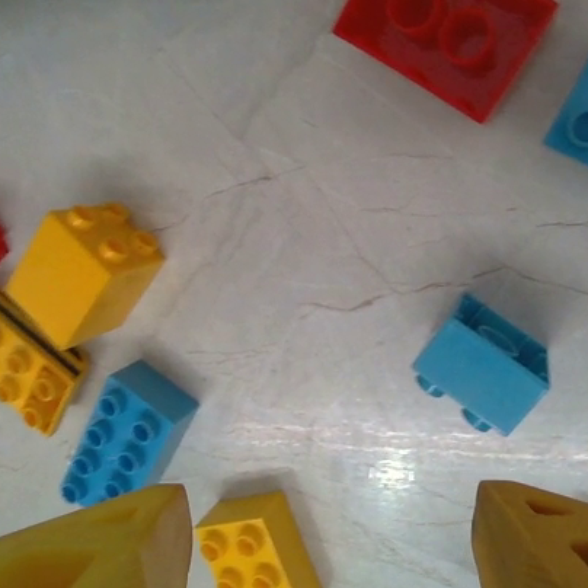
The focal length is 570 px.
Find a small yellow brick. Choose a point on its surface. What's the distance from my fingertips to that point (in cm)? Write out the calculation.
Where the fingertips would meet: at (329, 514), depth ≈ 9.3 cm
Small yellow brick: at (258, 561), depth ≈ 20.7 cm
Ahead = object depth − fingertip depth = 20.7 − 9.3 = 11.4 cm
Right of the fingertips ≈ -2.4 cm
Down from the fingertips ≈ 6.1 cm
Distance = √(ahead² + right² + down²) = √(11.4² + (-2.4)² + 6.1²) = 13.2 cm
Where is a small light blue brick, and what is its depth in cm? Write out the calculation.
Pixel: (481, 363)
Opposite edges: (435, 331), (534, 405)
Apparent size = √((534 − 435)² + (405 − 331)²) = 124 px
Physical size ≈ 3.2 cm
Depth = focal length × physical size / apparent size = 570 × 3.2 / 124 = 14.7 cm
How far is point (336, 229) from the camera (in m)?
0.189
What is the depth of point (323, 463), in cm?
21.1
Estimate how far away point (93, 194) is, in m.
0.219
